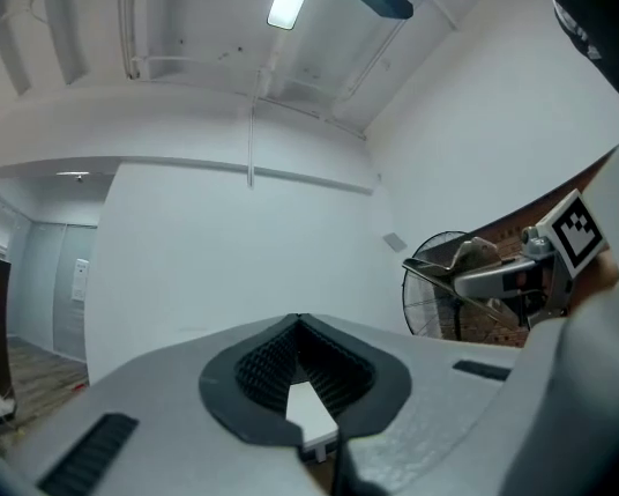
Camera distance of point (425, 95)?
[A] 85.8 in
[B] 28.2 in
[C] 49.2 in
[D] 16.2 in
[C]
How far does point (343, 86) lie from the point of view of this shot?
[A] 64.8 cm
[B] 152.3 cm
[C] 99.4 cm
[B]
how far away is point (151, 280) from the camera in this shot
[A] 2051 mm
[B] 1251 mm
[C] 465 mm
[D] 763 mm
[D]
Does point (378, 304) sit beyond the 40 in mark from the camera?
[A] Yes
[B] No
[A]
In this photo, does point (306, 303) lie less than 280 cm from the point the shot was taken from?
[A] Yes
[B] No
[A]
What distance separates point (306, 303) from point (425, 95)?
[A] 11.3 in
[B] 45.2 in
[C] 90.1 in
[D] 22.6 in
[C]
